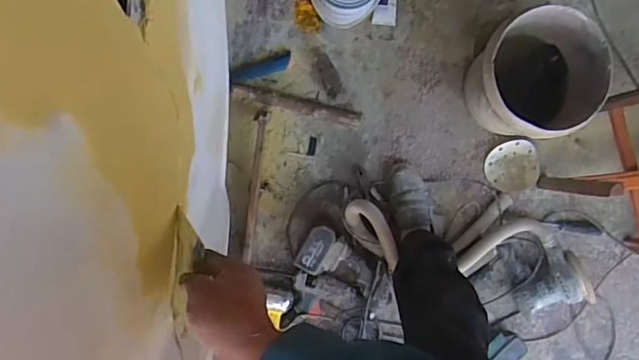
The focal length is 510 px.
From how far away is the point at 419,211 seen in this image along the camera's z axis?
1.193m

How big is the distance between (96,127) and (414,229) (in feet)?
2.922

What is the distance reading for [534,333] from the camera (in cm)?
126.6

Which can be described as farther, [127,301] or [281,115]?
[281,115]

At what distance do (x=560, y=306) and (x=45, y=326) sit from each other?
1.229 metres

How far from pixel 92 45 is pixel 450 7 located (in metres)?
1.083

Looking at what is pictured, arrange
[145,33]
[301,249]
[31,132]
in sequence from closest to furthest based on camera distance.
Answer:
[31,132]
[145,33]
[301,249]

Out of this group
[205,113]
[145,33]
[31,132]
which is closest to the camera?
[31,132]

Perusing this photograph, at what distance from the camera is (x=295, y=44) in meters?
1.270

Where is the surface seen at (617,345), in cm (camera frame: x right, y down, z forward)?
(78.5, 43.5, 124.7)

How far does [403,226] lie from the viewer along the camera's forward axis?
3.916ft

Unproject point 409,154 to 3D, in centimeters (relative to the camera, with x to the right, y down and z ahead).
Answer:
(22.9, -6.4, 127.5)

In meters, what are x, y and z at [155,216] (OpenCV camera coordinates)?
(-0.155, 0.037, 0.507)

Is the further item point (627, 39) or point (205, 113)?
point (627, 39)

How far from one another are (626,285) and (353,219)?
2.463 feet

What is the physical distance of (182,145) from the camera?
22.57 inches

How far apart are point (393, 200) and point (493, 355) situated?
1.473 ft

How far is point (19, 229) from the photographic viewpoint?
0.325 meters

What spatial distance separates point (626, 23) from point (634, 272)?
66.0 cm

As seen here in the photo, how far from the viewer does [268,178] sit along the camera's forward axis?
1269 mm

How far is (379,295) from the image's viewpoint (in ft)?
3.949

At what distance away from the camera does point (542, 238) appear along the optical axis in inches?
48.19

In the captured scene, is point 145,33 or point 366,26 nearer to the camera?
point 145,33
